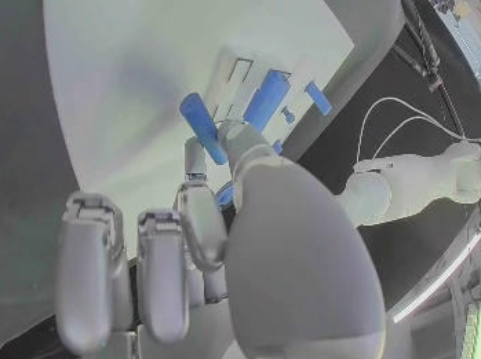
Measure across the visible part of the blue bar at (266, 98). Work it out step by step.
Actual span ~ 2.2 cm
Endpoints: (256, 92), (277, 106)
Span in pixels = sqrt((277 - 256)**2 + (106 - 92)**2) = 25 px
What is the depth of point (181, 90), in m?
0.124
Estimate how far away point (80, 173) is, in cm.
11.1
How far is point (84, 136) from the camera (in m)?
0.095
